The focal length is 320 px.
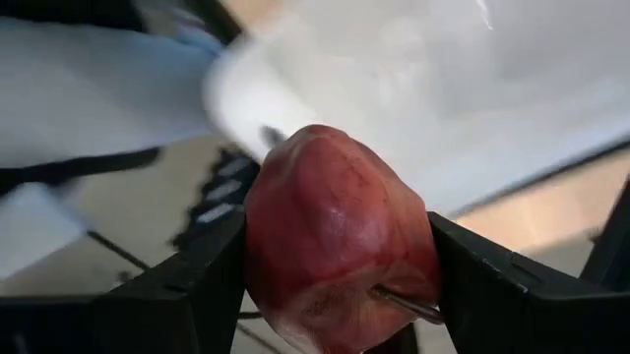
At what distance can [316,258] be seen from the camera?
3.07 inches

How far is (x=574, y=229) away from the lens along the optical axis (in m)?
0.299

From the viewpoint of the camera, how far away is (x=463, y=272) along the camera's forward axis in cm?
8.1

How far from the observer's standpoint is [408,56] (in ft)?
0.661

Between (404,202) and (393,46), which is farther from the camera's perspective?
(393,46)

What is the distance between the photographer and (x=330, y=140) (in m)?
0.094

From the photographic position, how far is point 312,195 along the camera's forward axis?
8.3cm

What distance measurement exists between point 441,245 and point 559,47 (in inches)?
6.98

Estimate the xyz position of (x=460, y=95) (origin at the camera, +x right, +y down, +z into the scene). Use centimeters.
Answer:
(9.7, -5.5, 21.3)

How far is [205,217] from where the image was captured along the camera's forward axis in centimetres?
34.3

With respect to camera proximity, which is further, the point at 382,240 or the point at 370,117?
the point at 370,117

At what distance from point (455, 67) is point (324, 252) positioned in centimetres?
17.7

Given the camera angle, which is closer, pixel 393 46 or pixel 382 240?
pixel 382 240

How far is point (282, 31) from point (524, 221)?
0.272 metres

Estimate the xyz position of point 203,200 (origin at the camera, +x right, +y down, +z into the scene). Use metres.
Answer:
(-0.124, 0.025, 0.360)

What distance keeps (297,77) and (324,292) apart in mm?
165

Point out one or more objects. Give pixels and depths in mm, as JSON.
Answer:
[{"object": "red apple", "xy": [340, 241], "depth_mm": 77}]

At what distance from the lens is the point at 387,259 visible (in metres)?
0.079
